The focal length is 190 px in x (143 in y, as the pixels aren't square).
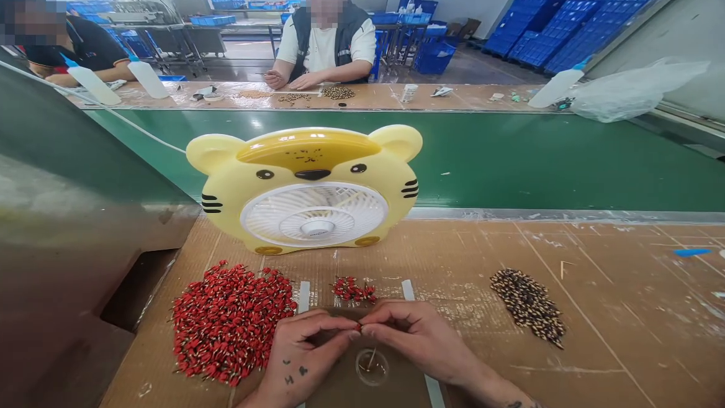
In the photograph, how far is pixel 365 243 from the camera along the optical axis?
0.350 metres

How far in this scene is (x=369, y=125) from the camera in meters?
1.015

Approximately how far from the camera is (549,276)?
1.403 feet

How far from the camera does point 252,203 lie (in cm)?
18.8

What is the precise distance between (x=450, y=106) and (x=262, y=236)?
3.239ft

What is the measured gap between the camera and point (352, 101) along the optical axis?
2.673 feet

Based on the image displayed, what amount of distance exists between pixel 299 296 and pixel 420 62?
4.350 m

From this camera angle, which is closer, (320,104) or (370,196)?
(370,196)

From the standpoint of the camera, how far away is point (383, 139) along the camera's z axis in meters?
0.169

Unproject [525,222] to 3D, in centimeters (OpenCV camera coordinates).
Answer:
(34.2, 4.9, 50.5)

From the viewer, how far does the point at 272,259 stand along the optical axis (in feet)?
1.110

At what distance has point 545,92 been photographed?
3.029ft

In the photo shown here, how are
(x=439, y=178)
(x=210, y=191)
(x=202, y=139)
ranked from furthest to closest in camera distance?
(x=439, y=178)
(x=210, y=191)
(x=202, y=139)

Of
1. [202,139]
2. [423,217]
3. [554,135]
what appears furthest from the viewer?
[554,135]

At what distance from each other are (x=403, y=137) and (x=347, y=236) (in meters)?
0.192

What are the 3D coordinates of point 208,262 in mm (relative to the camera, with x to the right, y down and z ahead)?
(-278, 142, 310)

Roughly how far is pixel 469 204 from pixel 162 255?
2402mm

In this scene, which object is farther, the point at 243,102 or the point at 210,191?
the point at 243,102

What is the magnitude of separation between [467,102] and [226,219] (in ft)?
3.682

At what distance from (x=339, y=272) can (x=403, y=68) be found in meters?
4.161

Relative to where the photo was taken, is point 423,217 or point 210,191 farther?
point 423,217

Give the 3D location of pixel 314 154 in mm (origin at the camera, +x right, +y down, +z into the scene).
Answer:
(-38, -51, 146)

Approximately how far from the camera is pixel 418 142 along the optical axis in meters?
0.186
